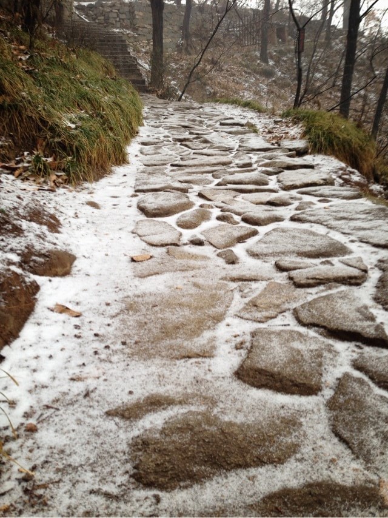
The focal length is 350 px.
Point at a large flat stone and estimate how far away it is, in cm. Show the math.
Position in the image: (210, 448)
Opposite edges: (134, 460), (296, 435)
Size in pixels = √((296 - 134)² + (460 - 435)²) = 164 px
True size ≈ 54.1 cm
Distance = focal length · true size / size in pixels = 350 · 54.1 / 164 = 115.5 cm
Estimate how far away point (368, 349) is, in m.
1.429
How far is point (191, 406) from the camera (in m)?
1.277
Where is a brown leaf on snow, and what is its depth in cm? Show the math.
Position in the image: (65, 310)
Opposite edges: (49, 307), (81, 314)
Size in pixels = √((81 - 49)² + (314 - 307)²) = 33 px
True size ≈ 15.0 cm
Distance = focal length · true size / size in pixels = 350 · 15.0 / 33 = 159.1 cm
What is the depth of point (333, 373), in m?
1.351
